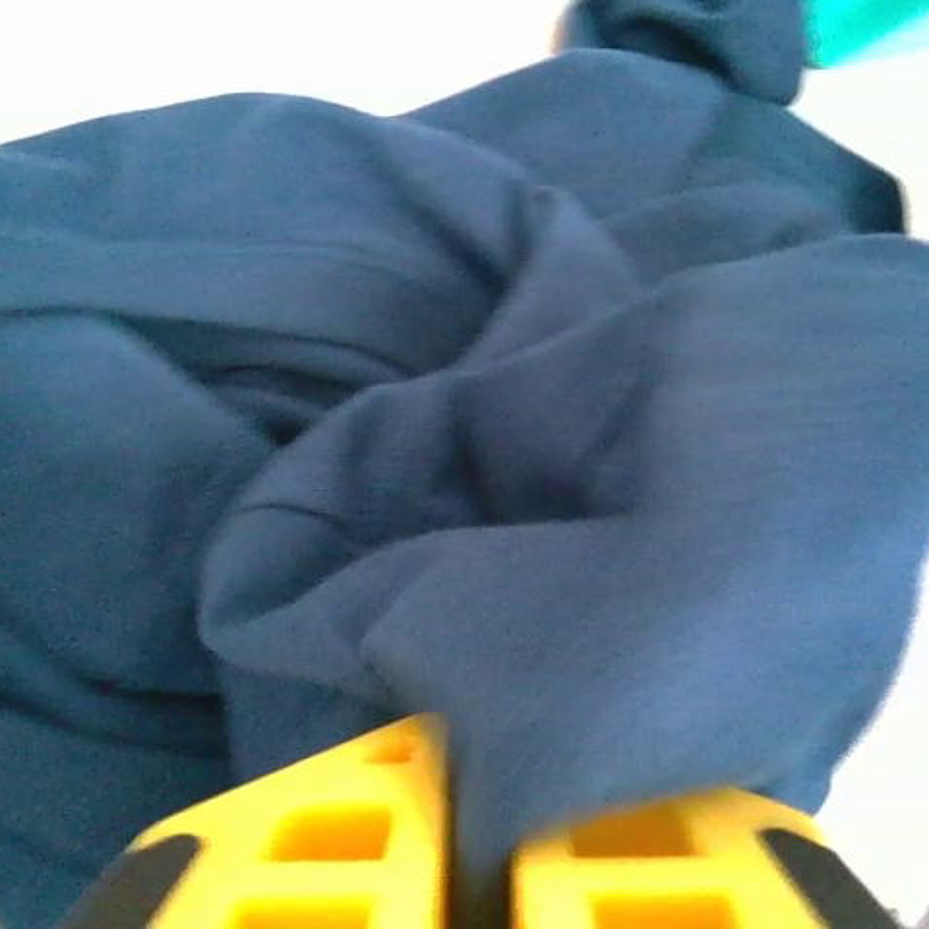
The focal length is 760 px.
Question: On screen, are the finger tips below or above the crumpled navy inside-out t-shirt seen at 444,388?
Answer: below

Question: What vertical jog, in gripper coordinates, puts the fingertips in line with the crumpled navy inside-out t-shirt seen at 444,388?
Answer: 23 mm up

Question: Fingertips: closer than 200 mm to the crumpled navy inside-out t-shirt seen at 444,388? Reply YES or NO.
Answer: YES

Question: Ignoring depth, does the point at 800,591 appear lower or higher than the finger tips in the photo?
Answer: higher

